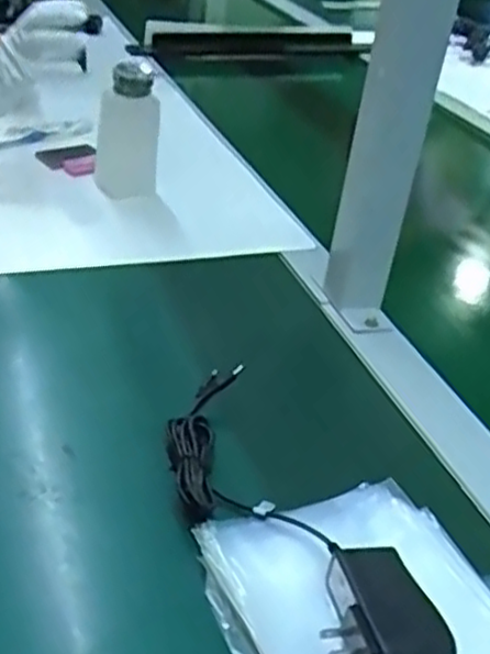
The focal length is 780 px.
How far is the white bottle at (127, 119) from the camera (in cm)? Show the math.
Edge pixels: (133, 57), (124, 198)
Real span: about 15.3 cm
Apparent span = sqrt((133 - 124)^2 + (198 - 57)^2) = 141 px
Distance = focal length * real span / apparent span = 780 * 15.3 / 141 = 84.6 cm
